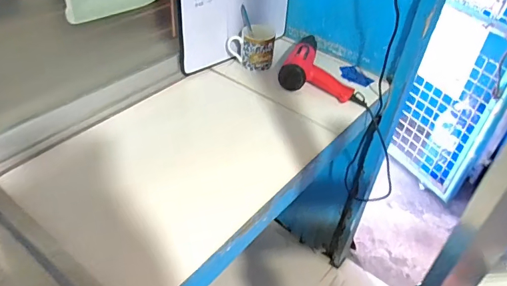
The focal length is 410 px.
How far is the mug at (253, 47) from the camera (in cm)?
111.3
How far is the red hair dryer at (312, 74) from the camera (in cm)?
106.6
